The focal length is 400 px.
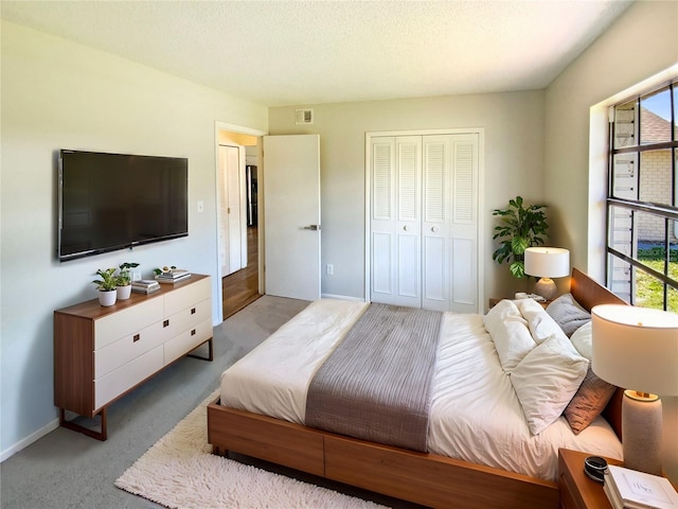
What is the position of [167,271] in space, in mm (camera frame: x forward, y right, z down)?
(3248, -1398, 143)

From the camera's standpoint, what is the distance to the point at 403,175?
4.61 metres

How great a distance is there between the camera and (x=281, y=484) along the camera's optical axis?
2.00 m

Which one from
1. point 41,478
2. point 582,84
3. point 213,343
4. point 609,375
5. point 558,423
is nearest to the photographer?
point 609,375

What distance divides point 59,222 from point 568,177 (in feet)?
12.3

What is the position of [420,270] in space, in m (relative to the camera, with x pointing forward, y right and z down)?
(4.69, 0.96, 0.19)

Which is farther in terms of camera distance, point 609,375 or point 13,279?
point 13,279

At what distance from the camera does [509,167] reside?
426 centimetres

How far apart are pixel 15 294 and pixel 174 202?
1.41 metres

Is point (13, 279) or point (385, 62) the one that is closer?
point (13, 279)

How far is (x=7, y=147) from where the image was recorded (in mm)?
2213

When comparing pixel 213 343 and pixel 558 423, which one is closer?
pixel 558 423

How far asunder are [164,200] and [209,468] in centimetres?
214

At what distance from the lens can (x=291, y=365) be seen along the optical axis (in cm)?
217

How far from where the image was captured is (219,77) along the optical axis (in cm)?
359

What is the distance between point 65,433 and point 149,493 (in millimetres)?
926

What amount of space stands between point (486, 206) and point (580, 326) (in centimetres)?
236

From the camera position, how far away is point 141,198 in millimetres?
3072

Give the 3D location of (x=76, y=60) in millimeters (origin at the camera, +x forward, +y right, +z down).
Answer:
(2623, -1731, -1276)

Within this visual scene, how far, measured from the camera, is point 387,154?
464 cm

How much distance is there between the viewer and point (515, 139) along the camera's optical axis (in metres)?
4.21

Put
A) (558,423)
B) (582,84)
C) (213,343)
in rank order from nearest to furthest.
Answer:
(558,423) < (582,84) < (213,343)

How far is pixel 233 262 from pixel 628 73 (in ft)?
18.7
